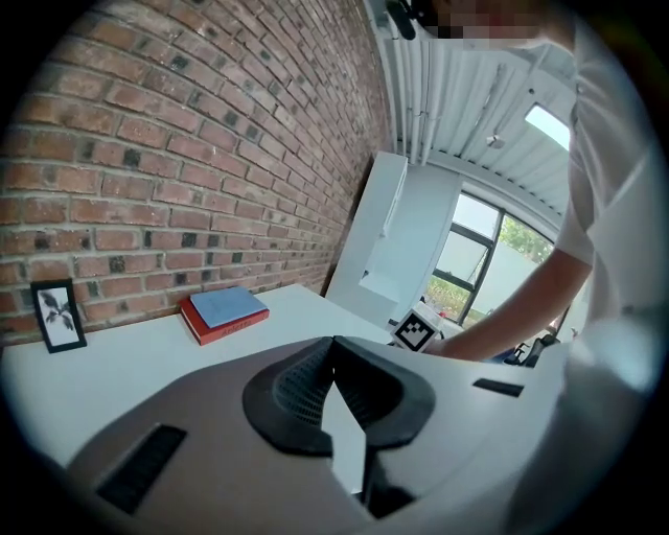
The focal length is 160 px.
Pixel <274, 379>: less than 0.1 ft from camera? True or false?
False.
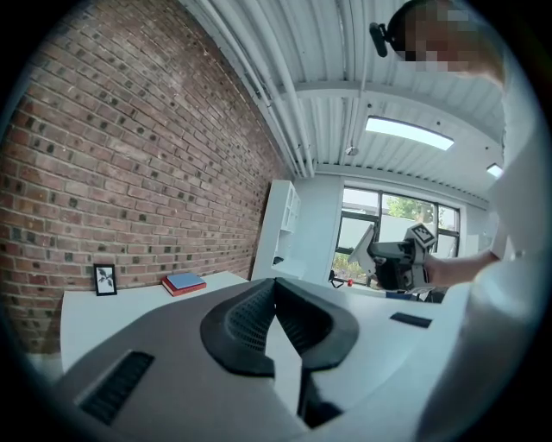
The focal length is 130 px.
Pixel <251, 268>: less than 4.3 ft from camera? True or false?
False.
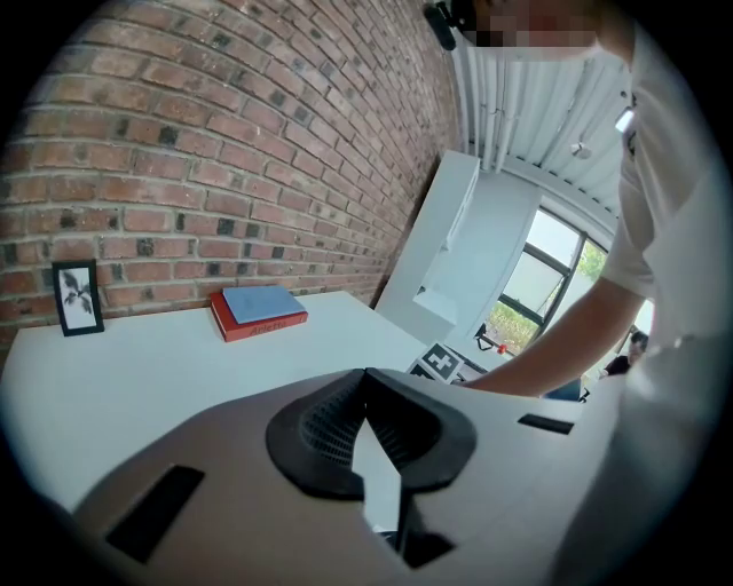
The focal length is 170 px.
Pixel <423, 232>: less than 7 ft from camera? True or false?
True.
